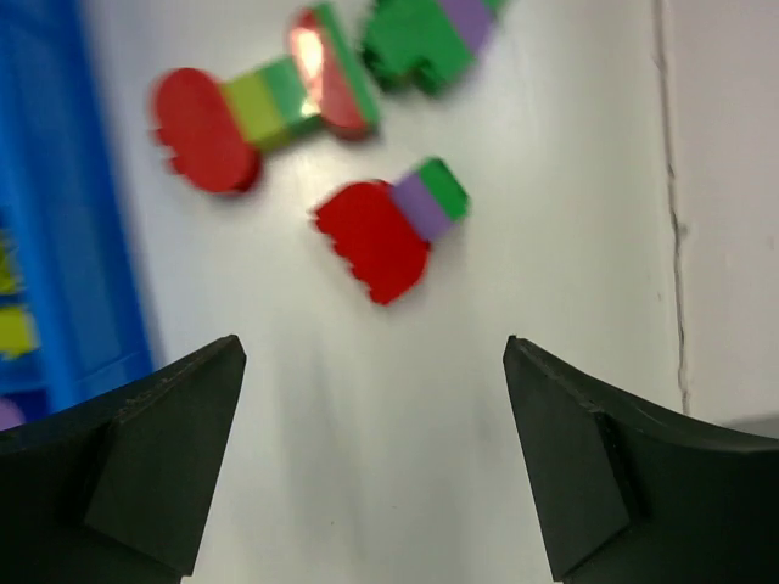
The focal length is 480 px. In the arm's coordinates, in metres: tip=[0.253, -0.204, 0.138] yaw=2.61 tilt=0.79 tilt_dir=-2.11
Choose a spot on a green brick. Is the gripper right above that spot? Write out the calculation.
Green brick: pixel (433, 170)
Going straight down, the gripper lands at: (379, 310)
Error right in the picture ≈ 0.027 m
Error up in the picture ≈ 0.069 m
Picture right, in the arm's axes = (cos(yaw), sin(yaw)) = (cos(2.61), sin(2.61)) = (-0.862, 0.507)
Picture up, in the arm's axes = (-sin(yaw), cos(yaw)) = (-0.507, -0.862)
Move = error right · picture right + error up · picture up = 0.027 · (-0.862, 0.507) + 0.069 · (-0.507, -0.862) = (-0.058, -0.046) m
Target = tip + move = (0.253, -0.204) + (-0.058, -0.046) = (0.195, -0.250) m
Distance to move = √((-0.058)² + (-0.046)²) = 0.074 m
Lined up (within 0.02 m)? 0.074 ≥ 0.02, so no
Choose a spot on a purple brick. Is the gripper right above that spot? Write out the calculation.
Purple brick: pixel (412, 197)
Going straight down, the gripper lands at: (379, 310)
Error right in the picture ≈ 0.017 m
Error up in the picture ≈ 0.056 m
Picture right, in the arm's axes = (cos(yaw), sin(yaw)) = (cos(2.61), sin(2.61)) = (-0.862, 0.507)
Picture up, in the arm's axes = (-sin(yaw), cos(yaw)) = (-0.507, -0.862)
Move = error right · picture right + error up · picture up = 0.017 · (-0.862, 0.507) + 0.056 · (-0.507, -0.862) = (-0.043, -0.040) m
Target = tip + move = (0.253, -0.204) + (-0.043, -0.040) = (0.210, -0.244) m
Distance to move = √((-0.043)² + (-0.040)²) = 0.059 m
Lined up (within 0.02 m)? 0.059 ≥ 0.02, so no
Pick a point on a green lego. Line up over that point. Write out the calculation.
Green lego: pixel (412, 43)
Going straight down, the gripper lands at: (379, 310)
Error right in the picture ≈ 0.018 m
Error up in the picture ≈ 0.136 m
Picture right, in the arm's axes = (cos(yaw), sin(yaw)) = (cos(2.61), sin(2.61)) = (-0.862, 0.507)
Picture up, in the arm's axes = (-sin(yaw), cos(yaw)) = (-0.507, -0.862)
Move = error right · picture right + error up · picture up = 0.018 · (-0.862, 0.507) + 0.136 · (-0.507, -0.862) = (-0.084, -0.108) m
Target = tip + move = (0.253, -0.204) + (-0.084, -0.108) = (0.169, -0.312) m
Distance to move = √((-0.084)² + (-0.108)²) = 0.137 m
Already lined up (within 0.02 m)? 0.137 ≥ 0.02, so no
